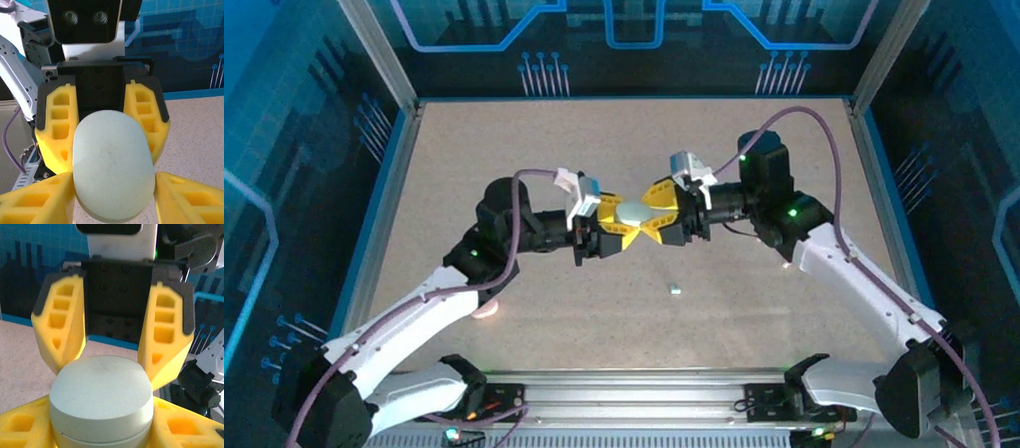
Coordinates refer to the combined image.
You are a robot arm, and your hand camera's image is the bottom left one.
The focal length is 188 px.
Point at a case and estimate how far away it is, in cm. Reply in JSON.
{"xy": [102, 392], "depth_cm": 6.3}
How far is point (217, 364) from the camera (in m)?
0.371
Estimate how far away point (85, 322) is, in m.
0.149
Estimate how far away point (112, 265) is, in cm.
13.2
